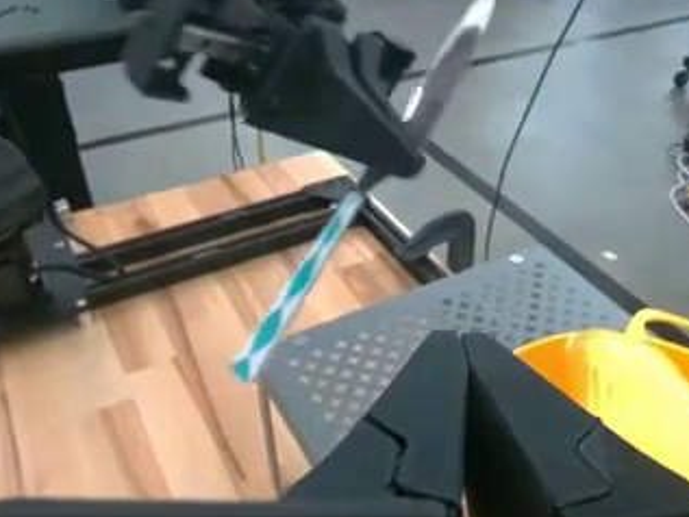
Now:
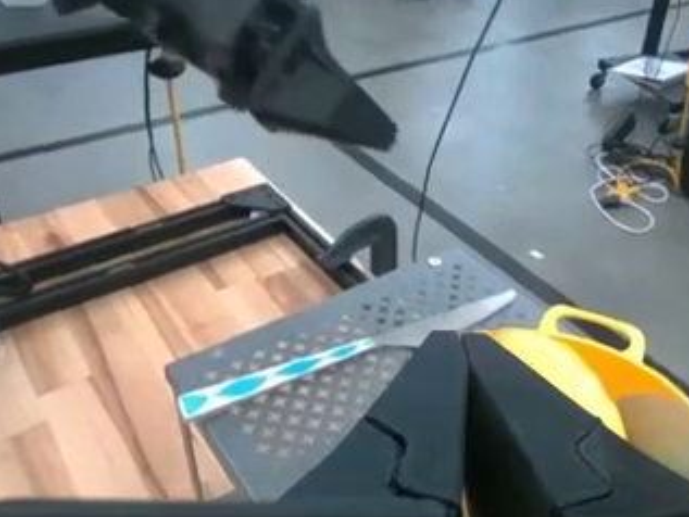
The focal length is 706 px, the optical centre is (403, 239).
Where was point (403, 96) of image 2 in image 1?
[480, 91]
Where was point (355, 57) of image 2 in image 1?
[433, 52]
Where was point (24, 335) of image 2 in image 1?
[115, 315]
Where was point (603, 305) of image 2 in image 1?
[685, 310]
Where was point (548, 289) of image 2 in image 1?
[622, 292]
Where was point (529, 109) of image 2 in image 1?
[608, 107]
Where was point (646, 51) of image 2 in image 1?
out of view
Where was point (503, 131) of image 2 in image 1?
[581, 129]
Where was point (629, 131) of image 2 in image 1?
out of view
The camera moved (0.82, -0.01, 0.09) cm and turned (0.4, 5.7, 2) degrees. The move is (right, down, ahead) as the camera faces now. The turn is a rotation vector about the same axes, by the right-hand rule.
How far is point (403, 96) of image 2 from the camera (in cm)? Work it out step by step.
Same point in image 1: (480, 91)
Lens distortion: small
Without the rotation = (480, 91) rotated by (-0.4, -5.7, -2) degrees = (404, 96)
Disparity in x = 404 − 403 = 1 px, too small to triangulate
Depth ≈ 333.0 cm
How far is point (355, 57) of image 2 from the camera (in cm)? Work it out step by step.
Same point in image 1: (433, 52)
Lens distortion: small
Without the rotation = (433, 52) rotated by (-0.4, -5.7, -2) degrees = (356, 57)
Disparity in x = 356 − 355 = 1 px, too small to triangulate
Depth ≈ 369.7 cm
